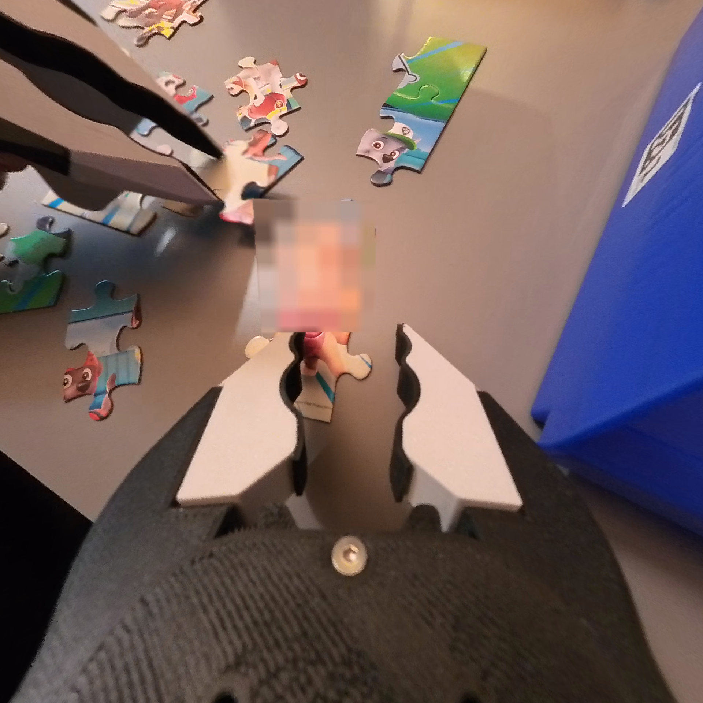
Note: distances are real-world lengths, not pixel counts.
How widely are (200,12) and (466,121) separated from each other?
26.1cm

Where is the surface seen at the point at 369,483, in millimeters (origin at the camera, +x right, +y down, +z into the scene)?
(9, 61, 137)

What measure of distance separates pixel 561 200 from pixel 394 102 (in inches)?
5.02

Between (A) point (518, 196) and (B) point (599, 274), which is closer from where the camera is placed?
(B) point (599, 274)

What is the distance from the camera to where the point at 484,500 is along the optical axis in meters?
0.06

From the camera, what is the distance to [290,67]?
0.22 m

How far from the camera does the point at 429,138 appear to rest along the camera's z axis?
0.19m

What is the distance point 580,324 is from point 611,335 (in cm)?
3.8

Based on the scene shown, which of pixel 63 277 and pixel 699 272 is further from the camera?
pixel 63 277

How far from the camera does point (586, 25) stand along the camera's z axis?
0.20 m

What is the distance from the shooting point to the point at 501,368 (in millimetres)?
146

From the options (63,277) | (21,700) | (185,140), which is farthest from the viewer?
(63,277)

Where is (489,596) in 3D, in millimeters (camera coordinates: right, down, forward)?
(21, 38, 45)

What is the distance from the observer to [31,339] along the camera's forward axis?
180 millimetres

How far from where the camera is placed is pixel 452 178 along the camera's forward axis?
0.18 meters

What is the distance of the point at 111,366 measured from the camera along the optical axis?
0.553 feet

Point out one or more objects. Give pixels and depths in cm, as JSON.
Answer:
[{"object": "blue box", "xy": [627, 304], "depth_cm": 8.9}]
